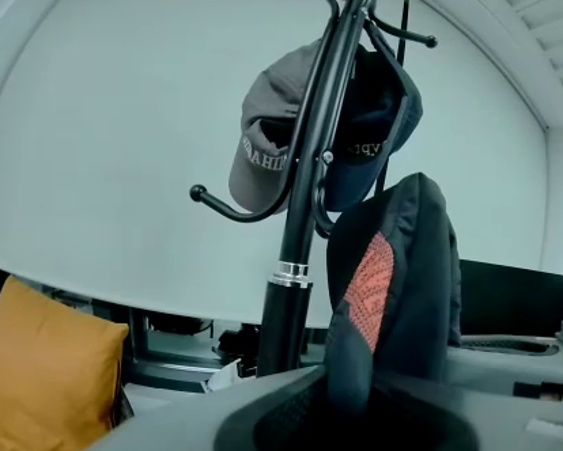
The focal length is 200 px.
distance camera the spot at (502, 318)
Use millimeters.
Close to 222 millimeters.
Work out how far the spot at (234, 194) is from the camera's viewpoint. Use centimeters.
The depth is 34.6 centimeters.
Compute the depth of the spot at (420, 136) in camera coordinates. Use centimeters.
Close to 67.2 centimeters.
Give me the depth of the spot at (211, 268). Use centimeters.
It's about 56.7 centimeters away.
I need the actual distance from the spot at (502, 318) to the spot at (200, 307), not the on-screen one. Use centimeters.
Around 74.1 centimeters, point to point.
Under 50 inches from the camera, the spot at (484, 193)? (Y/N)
Y
